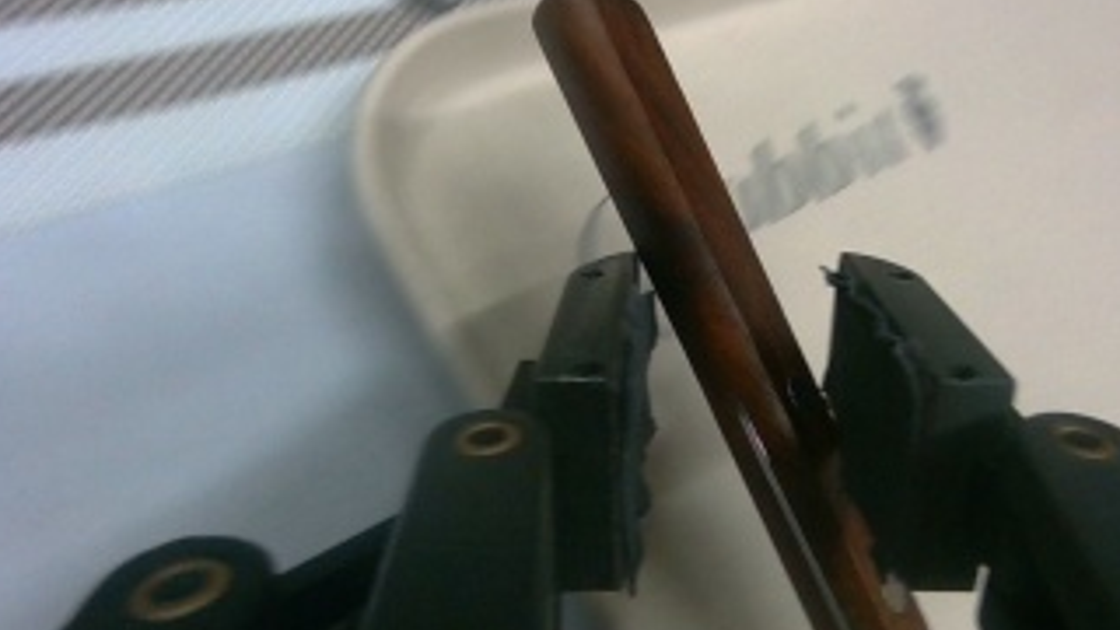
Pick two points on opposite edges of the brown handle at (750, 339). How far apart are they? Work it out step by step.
Physical size ≈ 1.2 cm
Endpoints: (692, 367), (784, 324)
Apparent size = √((784 − 692)² + (367 − 324)²) = 102 px
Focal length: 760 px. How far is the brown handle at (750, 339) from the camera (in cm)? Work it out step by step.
Depth = focal length × physical size / apparent size = 760 × 1.2 / 102 = 8.9 cm
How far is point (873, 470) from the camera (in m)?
0.085
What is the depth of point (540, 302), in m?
0.128
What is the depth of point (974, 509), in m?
0.076
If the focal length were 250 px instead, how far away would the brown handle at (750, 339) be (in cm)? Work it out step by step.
Depth = focal length × physical size / apparent size = 250 × 1.2 / 102 = 2.9 cm
